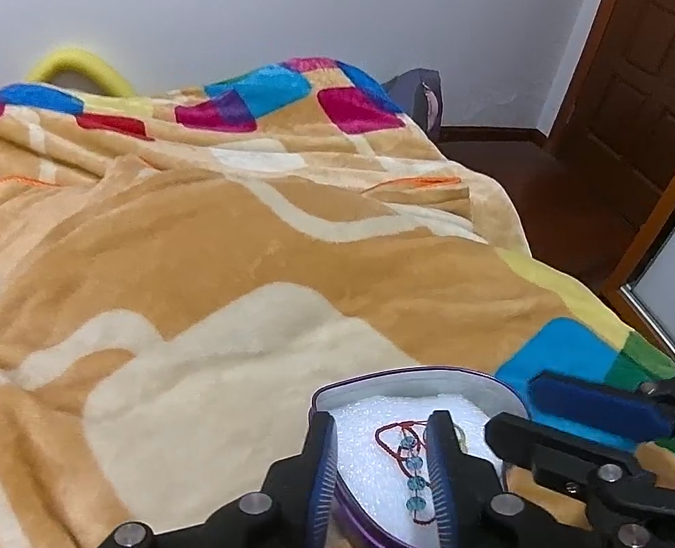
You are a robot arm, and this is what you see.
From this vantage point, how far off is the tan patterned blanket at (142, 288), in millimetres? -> 228 mm from the camera.
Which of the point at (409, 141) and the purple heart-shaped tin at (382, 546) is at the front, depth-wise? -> The purple heart-shaped tin at (382, 546) sits closer.
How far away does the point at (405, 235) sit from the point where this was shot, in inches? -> Depth: 12.4 in.
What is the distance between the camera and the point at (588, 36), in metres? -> Somewhere near 1.489 m.
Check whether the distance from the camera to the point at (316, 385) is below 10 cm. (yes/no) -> No.
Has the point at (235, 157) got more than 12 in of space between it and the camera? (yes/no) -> Yes.
